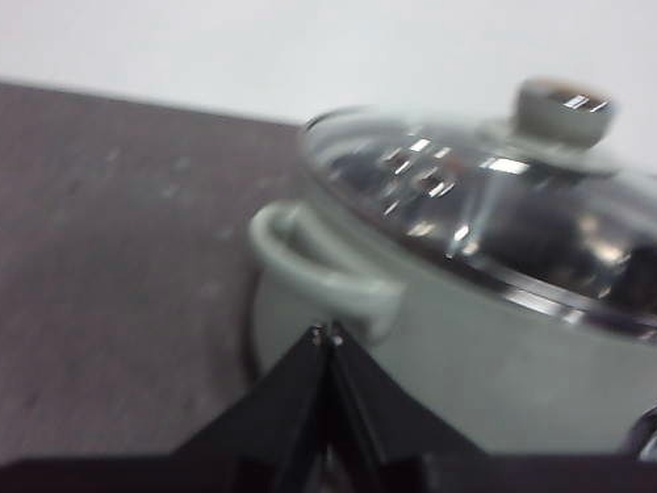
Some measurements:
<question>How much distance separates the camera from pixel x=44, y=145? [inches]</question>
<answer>21.1</answer>
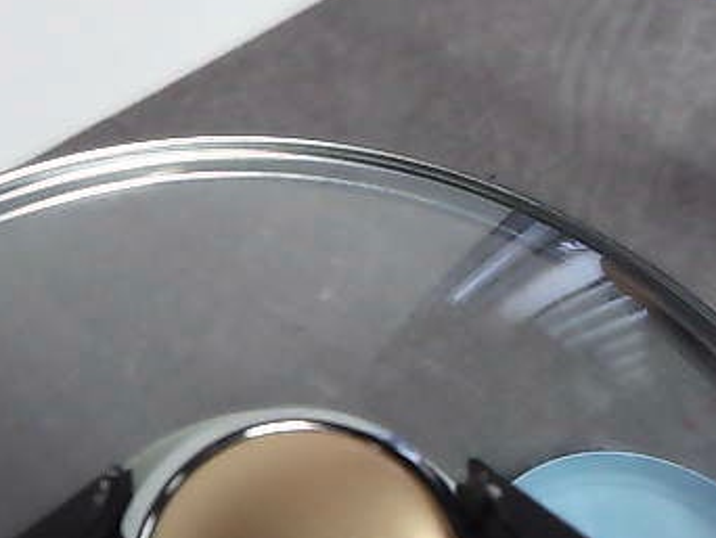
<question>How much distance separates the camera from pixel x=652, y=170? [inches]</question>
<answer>32.2</answer>
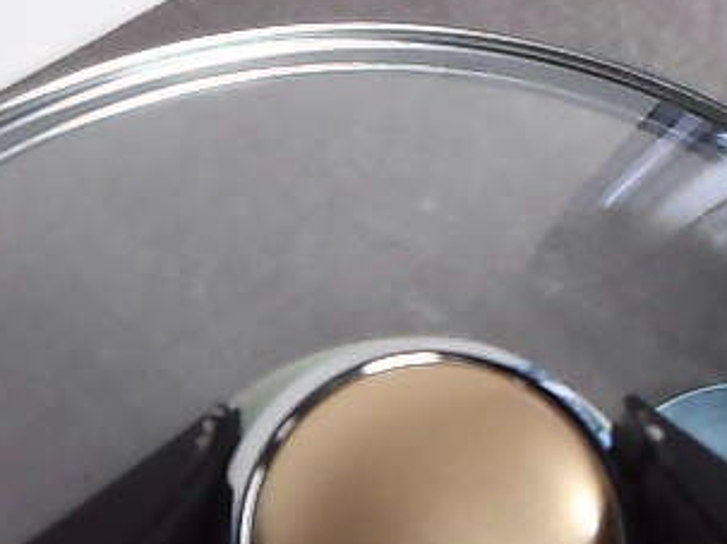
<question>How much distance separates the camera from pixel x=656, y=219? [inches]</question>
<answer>8.0</answer>
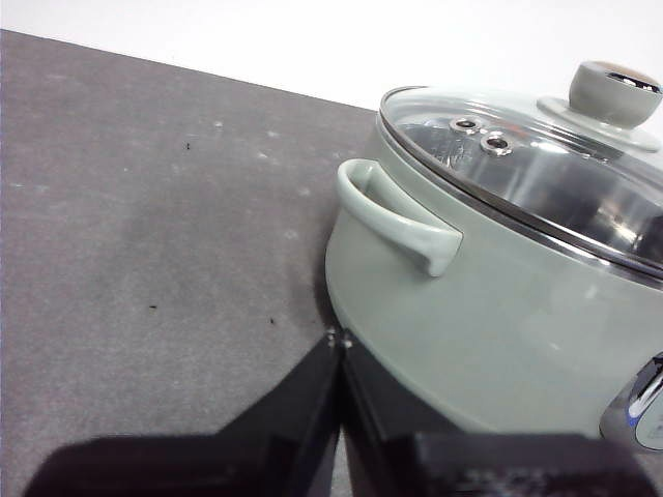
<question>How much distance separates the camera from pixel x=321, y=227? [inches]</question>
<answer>16.5</answer>
